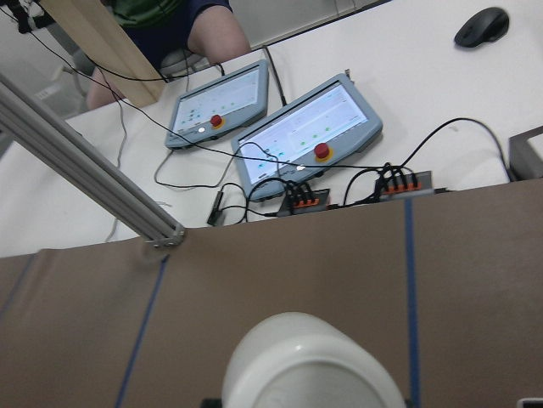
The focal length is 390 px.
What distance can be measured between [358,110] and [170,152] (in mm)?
481

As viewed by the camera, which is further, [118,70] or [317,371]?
[118,70]

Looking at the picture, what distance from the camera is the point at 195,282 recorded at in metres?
0.590

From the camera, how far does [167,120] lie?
41.44 inches

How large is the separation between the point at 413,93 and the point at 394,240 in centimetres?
41.3

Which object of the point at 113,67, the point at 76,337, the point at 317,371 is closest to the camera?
the point at 317,371

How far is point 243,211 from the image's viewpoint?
76.4 cm

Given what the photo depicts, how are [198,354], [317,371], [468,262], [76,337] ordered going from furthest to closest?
[76,337], [198,354], [468,262], [317,371]

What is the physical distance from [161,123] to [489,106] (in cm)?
77.5

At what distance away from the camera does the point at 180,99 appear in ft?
3.504

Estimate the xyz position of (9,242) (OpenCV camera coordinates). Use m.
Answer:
(-0.684, 0.104, 1.019)

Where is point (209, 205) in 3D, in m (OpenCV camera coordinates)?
(-0.130, 0.005, 0.815)

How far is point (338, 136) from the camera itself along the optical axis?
2.489 feet

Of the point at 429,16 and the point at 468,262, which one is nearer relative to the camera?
the point at 468,262

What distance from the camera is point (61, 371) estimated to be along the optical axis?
0.588 m

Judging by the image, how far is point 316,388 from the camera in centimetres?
16.3

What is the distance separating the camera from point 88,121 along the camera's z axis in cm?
127.2

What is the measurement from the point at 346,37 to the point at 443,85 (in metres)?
0.322

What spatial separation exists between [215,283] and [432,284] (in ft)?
0.967

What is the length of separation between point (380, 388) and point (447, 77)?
75.4 cm

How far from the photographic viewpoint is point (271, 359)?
163 millimetres

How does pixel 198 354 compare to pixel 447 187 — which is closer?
pixel 198 354

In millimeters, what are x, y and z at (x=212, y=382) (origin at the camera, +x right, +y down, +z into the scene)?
(-75, 223, 489)
